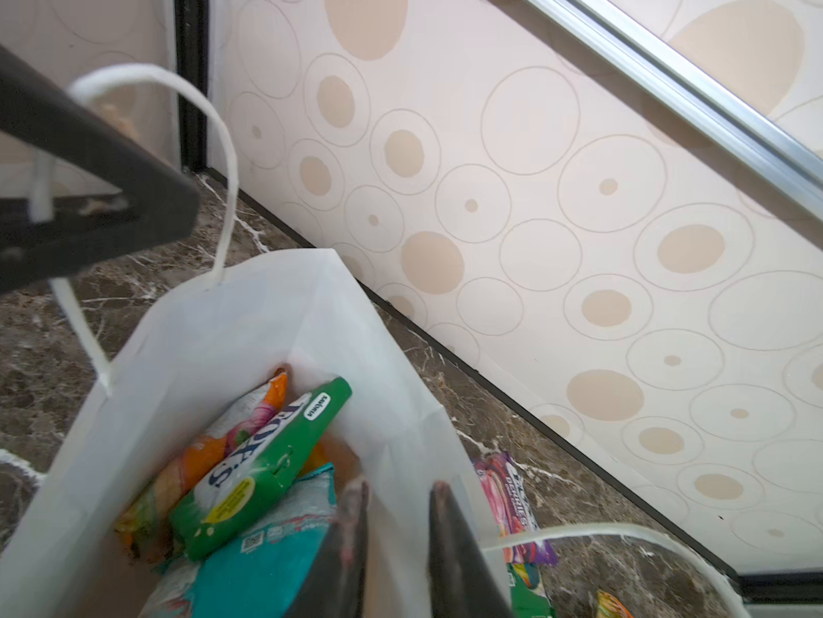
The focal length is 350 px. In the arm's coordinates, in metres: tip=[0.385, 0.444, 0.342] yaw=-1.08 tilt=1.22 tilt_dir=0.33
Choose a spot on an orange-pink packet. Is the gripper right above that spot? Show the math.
Orange-pink packet: at (204, 459)
Where the gripper would land: (255, 592)
Error right in the image: about -0.066 m
Error up in the image: about 0.065 m
Image right, in the arm's axes = (cos(yaw), sin(yaw)) = (cos(-1.08), sin(-1.08)) = (0.471, -0.882)
Image up, in the arm's axes = (-sin(yaw), cos(yaw)) = (0.882, 0.471)
Move = error right * image right + error up * image up = -0.066 * (0.471, -0.882) + 0.065 * (0.882, 0.471) = (0.026, 0.089) m
Goal = tip + move = (0.385, 0.444) + (0.026, 0.089) = (0.411, 0.533) m
Distance to move = sqrt(0.026^2 + 0.089^2) = 0.093 m
Lined up (within 0.02 m)? 0.093 >= 0.02, so no
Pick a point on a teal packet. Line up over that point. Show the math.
Teal packet: at (268, 567)
Where the gripper would land: (255, 592)
Error right in the image: about -0.014 m (measured parallel to the ground, though from here the point appears right of the landing spot)
Error up in the image: about -0.001 m
Image right, in the arm's axes = (cos(yaw), sin(yaw)) = (cos(-1.08), sin(-1.08)) = (0.471, -0.882)
Image up, in the arm's axes = (-sin(yaw), cos(yaw)) = (0.882, 0.471)
Move = error right * image right + error up * image up = -0.014 * (0.471, -0.882) + (-0.001) * (0.882, 0.471) = (-0.007, 0.012) m
Goal = tip + move = (0.385, 0.444) + (-0.007, 0.012) = (0.378, 0.456) m
Distance to move = sqrt((-0.007)^2 + 0.012^2) = 0.014 m
Lined up already (within 0.02 m)? 0.014 < 0.02, so yes
